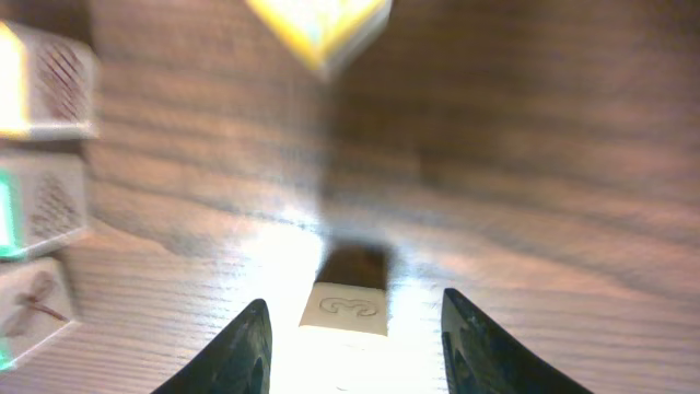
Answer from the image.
the yellow block at (18, 64) left/right of gripper: left
measured depth of the yellow block at (18, 64) (millimetres): 102
